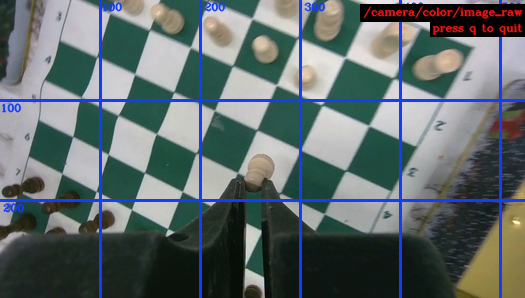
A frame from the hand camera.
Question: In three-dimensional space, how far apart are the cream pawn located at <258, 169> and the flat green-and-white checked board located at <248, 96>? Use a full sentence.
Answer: The estimated distance from the flat green-and-white checked board located at <248, 96> to the cream pawn located at <258, 169> is 7.7 centimetres.

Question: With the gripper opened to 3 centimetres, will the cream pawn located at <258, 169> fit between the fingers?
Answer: Yes.

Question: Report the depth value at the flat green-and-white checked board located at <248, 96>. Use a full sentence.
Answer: The camera is separated from the flat green-and-white checked board located at <248, 96> by 20.6 centimetres.

